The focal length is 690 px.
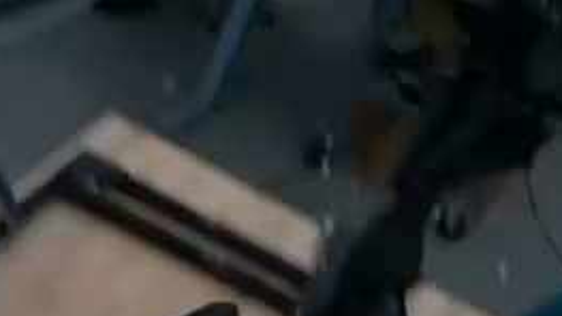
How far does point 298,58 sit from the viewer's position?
11.048ft

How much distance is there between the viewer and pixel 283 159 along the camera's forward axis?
2686 mm

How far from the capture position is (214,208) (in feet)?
3.10

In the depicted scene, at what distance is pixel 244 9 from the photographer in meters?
2.61

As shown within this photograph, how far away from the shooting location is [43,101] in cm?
245.5

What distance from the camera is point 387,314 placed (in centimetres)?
83.3

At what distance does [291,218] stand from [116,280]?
0.28 m

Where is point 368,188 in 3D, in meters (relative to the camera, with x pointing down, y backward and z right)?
(0.122, -2.729, 0.350)

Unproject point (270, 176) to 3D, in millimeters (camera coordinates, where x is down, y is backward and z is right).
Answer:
(69, -2571, -27)

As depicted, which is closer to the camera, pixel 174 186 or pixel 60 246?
pixel 60 246

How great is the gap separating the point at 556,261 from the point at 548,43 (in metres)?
2.65

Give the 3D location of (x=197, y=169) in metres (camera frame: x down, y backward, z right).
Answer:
(0.018, -0.994, -0.108)

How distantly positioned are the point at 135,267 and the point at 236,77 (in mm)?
2232

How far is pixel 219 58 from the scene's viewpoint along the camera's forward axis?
2.71m

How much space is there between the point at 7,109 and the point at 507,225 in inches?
75.88

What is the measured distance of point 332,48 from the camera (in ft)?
11.83

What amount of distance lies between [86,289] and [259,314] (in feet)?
0.62

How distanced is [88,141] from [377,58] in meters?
1.75

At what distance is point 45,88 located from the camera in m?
2.50
